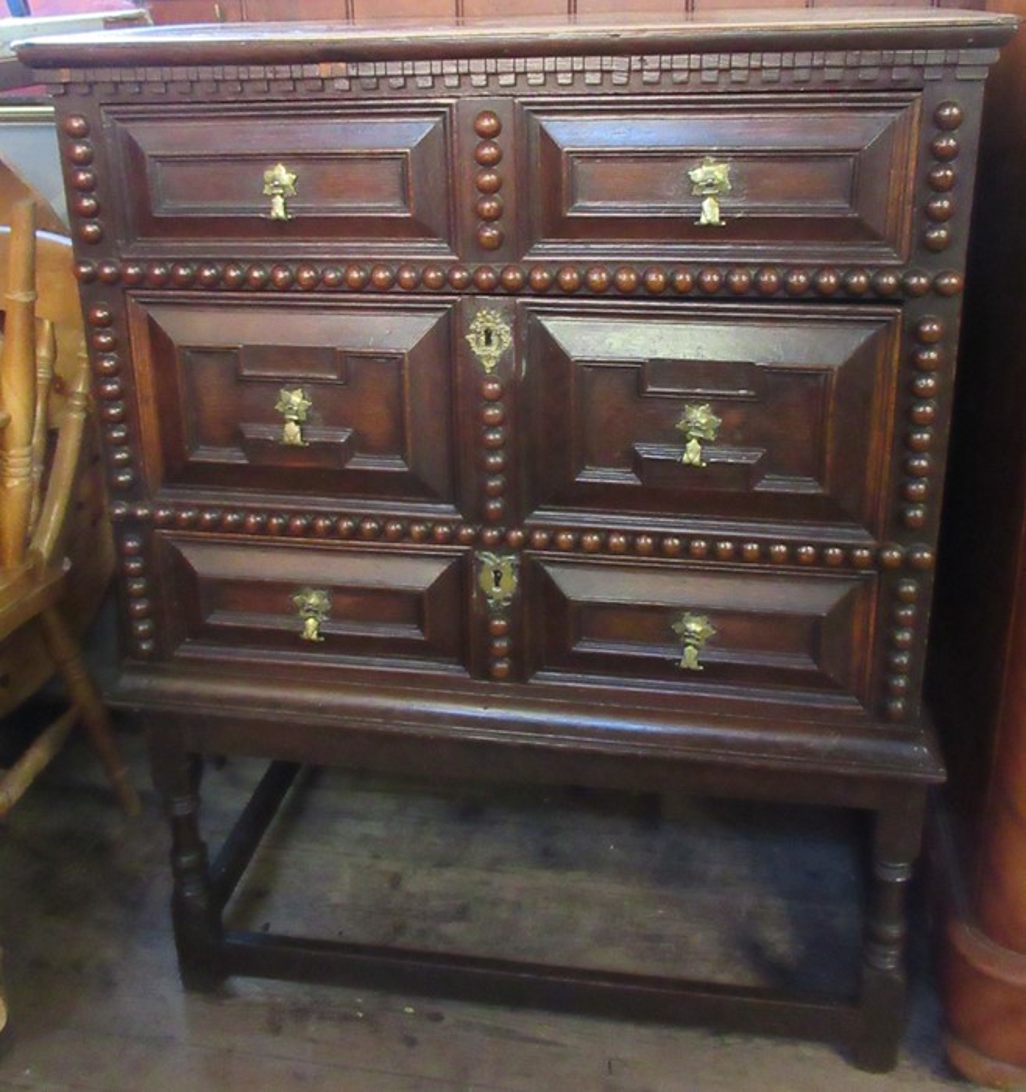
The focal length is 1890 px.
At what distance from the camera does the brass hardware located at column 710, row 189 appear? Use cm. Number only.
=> 179.4
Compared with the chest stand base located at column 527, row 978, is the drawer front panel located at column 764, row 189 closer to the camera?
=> Yes
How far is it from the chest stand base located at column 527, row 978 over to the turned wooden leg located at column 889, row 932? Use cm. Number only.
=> 41.1
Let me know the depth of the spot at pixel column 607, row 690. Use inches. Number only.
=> 79.0
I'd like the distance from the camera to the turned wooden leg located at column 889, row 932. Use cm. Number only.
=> 205.4
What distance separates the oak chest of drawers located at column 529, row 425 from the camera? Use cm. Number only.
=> 191.3
